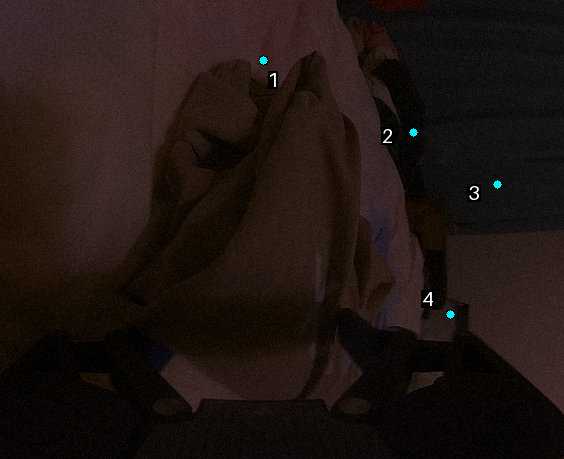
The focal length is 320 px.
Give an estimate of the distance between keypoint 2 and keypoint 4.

Approximately 1.143m.

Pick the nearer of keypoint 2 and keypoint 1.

Keypoint 1.

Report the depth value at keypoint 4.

Approximately 1.677m.

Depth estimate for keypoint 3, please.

Approximately 1.606m.

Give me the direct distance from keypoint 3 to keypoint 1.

Approximately 1.940m.

